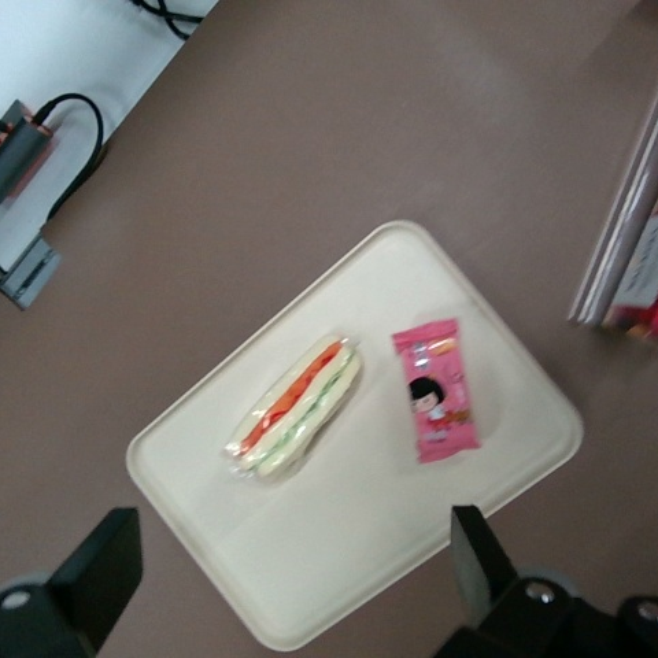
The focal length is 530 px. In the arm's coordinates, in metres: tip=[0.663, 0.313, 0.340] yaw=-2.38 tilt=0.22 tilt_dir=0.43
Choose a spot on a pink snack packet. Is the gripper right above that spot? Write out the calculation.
Pink snack packet: at (436, 391)
Spot straight below the gripper: (402, 364)
Error right in the image ≈ 0.032 m
Error up in the image ≈ -0.018 m
Image right, in the arm's axes = (cos(yaw), sin(yaw)) = (cos(-2.38), sin(-2.38)) = (-0.724, -0.690)
Image up, in the arm's axes = (-sin(yaw), cos(yaw)) = (0.690, -0.724)
Move = error right * image right + error up * image up = 0.032 * (-0.724, -0.690) + (-0.018) * (0.690, -0.724) = (-0.036, -0.009) m
Goal = tip + move = (0.663, 0.313) + (-0.036, -0.009) = (0.627, 0.304) m
Length of the move = sqrt((-0.036)^2 + (-0.009)^2) = 0.037 m
Lined up (within 0.02 m)? 0.037 >= 0.02, so no
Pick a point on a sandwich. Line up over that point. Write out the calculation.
Sandwich: at (296, 406)
Spot straight below the gripper: (402, 364)
Error right in the image ≈ -0.097 m
Error up in the image ≈ -0.037 m
Image right, in the arm's axes = (cos(yaw), sin(yaw)) = (cos(-2.38), sin(-2.38)) = (-0.724, -0.690)
Image up, in the arm's axes = (-sin(yaw), cos(yaw)) = (0.690, -0.724)
Move = error right * image right + error up * image up = -0.097 * (-0.724, -0.690) + (-0.037) * (0.690, -0.724) = (0.045, 0.094) m
Goal = tip + move = (0.663, 0.313) + (0.045, 0.094) = (0.708, 0.407) m
Length of the move = sqrt(0.045^2 + 0.094^2) = 0.104 m
Already lined up (within 0.02 m)? 0.104 >= 0.02, so no
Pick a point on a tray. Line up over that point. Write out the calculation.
Tray: at (342, 550)
Spot straight below the gripper: (402, 364)
Error right in the image ≈ -0.060 m
Error up in the image ≈ -0.182 m
Image right, in the arm's axes = (cos(yaw), sin(yaw)) = (cos(-2.38), sin(-2.38)) = (-0.724, -0.690)
Image up, in the arm's axes = (-sin(yaw), cos(yaw)) = (0.690, -0.724)
Move = error right * image right + error up * image up = -0.060 * (-0.724, -0.690) + (-0.182) * (0.690, -0.724) = (-0.082, 0.173) m
Goal = tip + move = (0.663, 0.313) + (-0.082, 0.173) = (0.581, 0.486) m
Length of the move = sqrt((-0.082)^2 + 0.173^2) = 0.191 m
Already lined up (within 0.02 m)? 0.191 >= 0.02, so no
